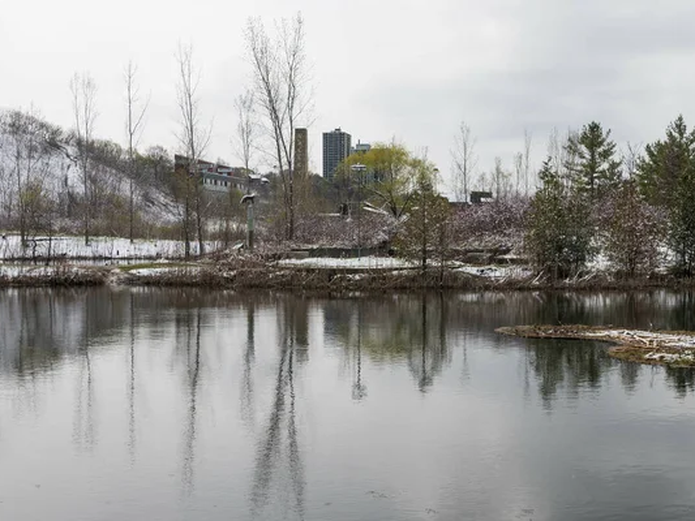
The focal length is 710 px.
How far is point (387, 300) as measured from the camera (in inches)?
1002

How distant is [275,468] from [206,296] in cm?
2008

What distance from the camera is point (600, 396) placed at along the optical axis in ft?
34.8

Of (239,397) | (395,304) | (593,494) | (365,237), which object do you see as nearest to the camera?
(593,494)

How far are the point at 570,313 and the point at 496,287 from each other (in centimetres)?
814

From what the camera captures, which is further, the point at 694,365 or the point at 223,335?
the point at 223,335

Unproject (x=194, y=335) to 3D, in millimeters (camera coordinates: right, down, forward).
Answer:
(-3680, 1809, 17062)

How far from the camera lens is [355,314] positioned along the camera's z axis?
21.3 meters

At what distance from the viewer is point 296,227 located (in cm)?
4312

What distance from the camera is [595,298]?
997 inches

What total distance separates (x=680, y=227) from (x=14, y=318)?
26.9m

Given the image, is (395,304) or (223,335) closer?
(223,335)

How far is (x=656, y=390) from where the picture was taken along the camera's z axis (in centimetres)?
1092

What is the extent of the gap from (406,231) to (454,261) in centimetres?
329

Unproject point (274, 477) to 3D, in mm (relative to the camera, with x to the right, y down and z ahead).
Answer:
(-762, 2266, 7374)

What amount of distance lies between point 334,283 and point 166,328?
1184 centimetres

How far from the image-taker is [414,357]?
14075mm

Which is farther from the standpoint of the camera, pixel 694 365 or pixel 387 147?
pixel 387 147

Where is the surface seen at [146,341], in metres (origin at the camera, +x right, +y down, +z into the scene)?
(-4.56, 1.85, 16.07)

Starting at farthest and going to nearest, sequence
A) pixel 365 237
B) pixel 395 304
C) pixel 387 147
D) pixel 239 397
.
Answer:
pixel 387 147, pixel 365 237, pixel 395 304, pixel 239 397

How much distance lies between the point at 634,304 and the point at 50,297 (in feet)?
69.1

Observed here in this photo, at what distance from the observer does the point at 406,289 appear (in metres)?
28.9

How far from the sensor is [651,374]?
1204 centimetres
